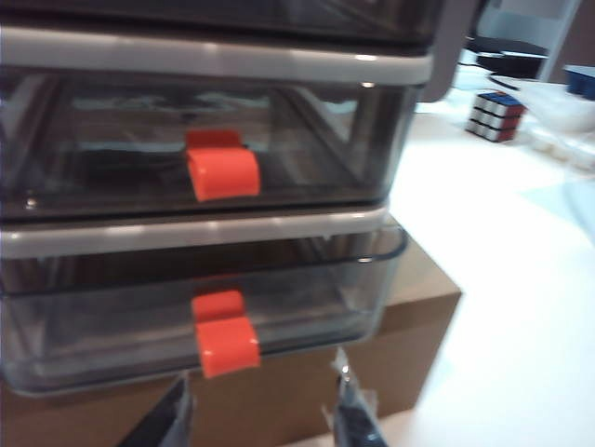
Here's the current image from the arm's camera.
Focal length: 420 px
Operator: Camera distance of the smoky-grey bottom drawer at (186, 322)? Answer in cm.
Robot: It's about 14.5 cm away.
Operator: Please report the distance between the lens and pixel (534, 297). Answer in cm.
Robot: About 36.1 cm from the camera.
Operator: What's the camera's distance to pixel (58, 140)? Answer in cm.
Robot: Approximately 10.9 cm.
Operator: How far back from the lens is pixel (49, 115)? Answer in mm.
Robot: 105 mm from the camera.
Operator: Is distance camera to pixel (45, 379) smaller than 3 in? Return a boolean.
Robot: false
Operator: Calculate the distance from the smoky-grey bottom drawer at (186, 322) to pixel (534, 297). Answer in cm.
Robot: Looks like 32.1 cm.
